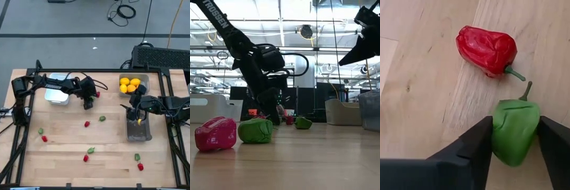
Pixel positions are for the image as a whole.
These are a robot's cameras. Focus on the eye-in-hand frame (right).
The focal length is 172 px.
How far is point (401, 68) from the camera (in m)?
0.11
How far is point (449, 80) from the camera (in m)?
0.11
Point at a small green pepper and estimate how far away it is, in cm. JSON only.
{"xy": [514, 131], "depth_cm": 9.0}
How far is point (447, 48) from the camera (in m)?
0.12
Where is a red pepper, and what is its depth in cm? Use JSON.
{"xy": [488, 50], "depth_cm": 9.0}
